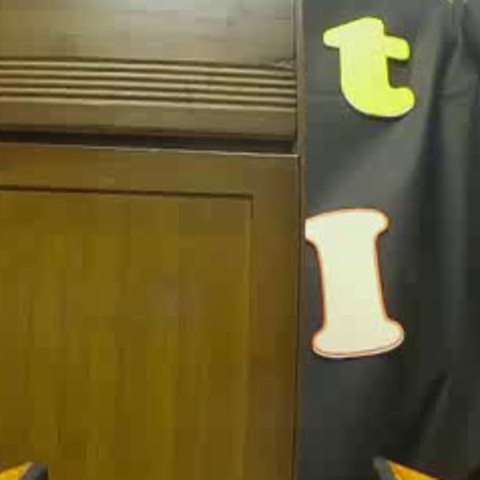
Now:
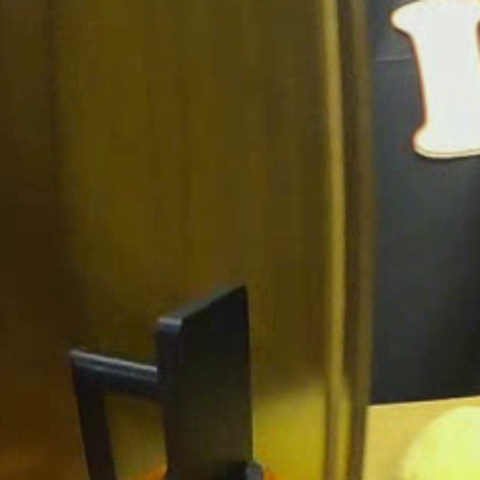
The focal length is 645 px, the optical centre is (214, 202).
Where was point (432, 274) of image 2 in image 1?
[319, 459]
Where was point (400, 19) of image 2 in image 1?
[310, 230]
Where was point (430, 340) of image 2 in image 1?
out of view
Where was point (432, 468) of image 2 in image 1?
out of view
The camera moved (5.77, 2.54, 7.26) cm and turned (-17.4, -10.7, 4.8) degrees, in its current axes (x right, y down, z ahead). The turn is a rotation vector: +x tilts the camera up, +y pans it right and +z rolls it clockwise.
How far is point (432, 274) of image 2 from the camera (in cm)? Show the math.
Same point in image 1: (319, 459)
Lens distortion: too large to triangulate
Estimated depth ≈ 112.2 cm
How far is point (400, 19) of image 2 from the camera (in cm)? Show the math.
Same point in image 1: (310, 230)
Lens distortion: too large to triangulate
Estimated depth ≈ 109.5 cm
